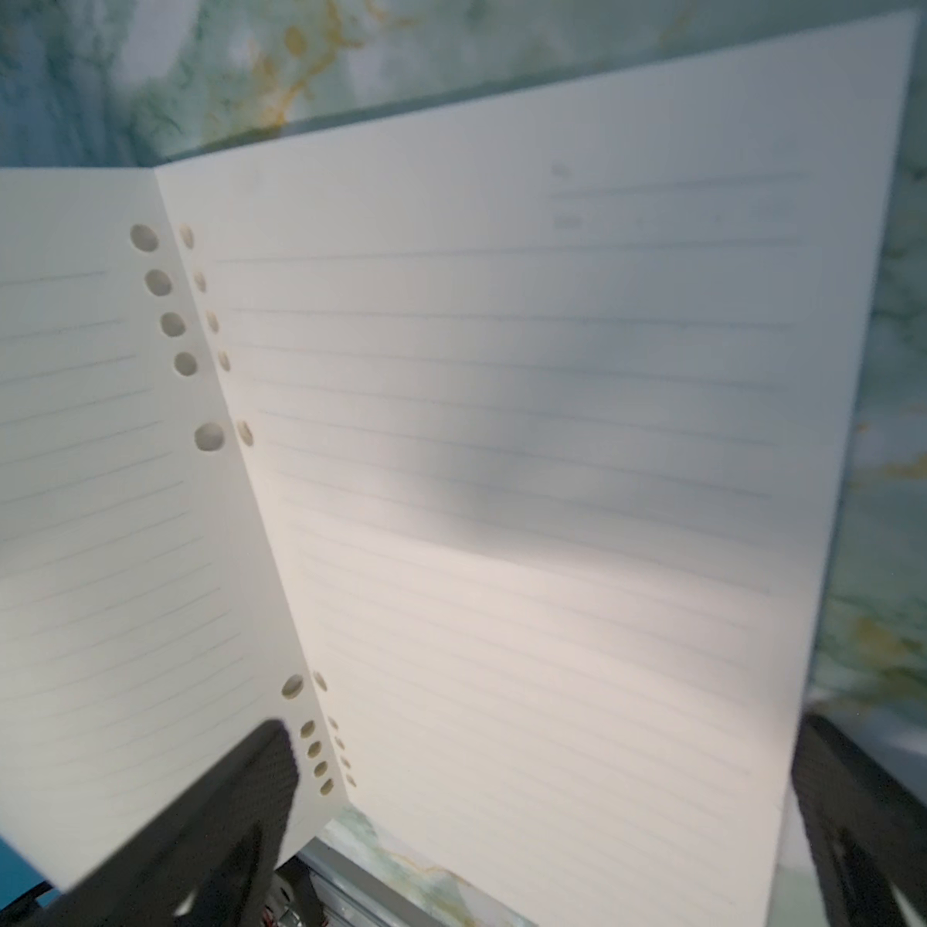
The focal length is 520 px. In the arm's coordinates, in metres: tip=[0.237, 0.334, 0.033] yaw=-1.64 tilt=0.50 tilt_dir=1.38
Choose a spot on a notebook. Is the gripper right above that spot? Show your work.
Notebook: at (354, 432)
Where the gripper would land: (574, 665)
Error right in the picture ≈ -0.057 m
Error up in the picture ≈ 0.041 m
Picture right, in the arm's axes = (cos(yaw), sin(yaw)) = (cos(-1.64), sin(-1.64)) = (-0.069, -0.998)
Picture up, in the arm's axes = (-sin(yaw), cos(yaw)) = (0.998, -0.069)
Move = error right × picture right + error up × picture up = -0.057 × (-0.069, -0.998) + 0.041 × (0.998, -0.069) = (0.045, 0.054) m
Goal = tip + move = (0.237, 0.334) + (0.045, 0.054) = (0.282, 0.388) m
Distance to move = √(0.045² + 0.054²) = 0.070 m
Lined up (within 0.02 m)? 0.070 ≥ 0.02, so no
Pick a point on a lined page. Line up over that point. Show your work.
Lined page: at (538, 297)
Where the gripper would land: (574, 665)
Error right in the picture ≈ -0.010 m
Error up in the picture ≈ 0.072 m
Picture right, in the arm's axes = (cos(yaw), sin(yaw)) = (cos(-1.64), sin(-1.64)) = (-0.069, -0.998)
Picture up, in the arm's axes = (-sin(yaw), cos(yaw)) = (0.998, -0.069)
Move = error right × picture right + error up × picture up = -0.010 × (-0.069, -0.998) + 0.072 × (0.998, -0.069) = (0.073, 0.005) m
Goal = tip + move = (0.237, 0.334) + (0.073, 0.005) = (0.310, 0.339) m
Distance to move = √(0.073² + 0.005²) = 0.073 m
Lined up before moving (within 0.02 m)? 0.073 ≥ 0.02, so no
